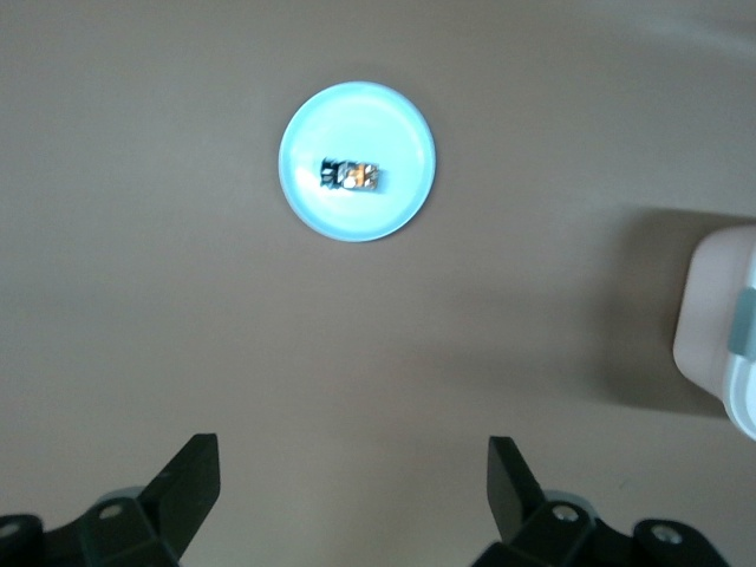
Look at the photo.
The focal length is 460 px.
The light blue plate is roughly 18.6 centimetres across.
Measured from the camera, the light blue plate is 55.4 centimetres away.
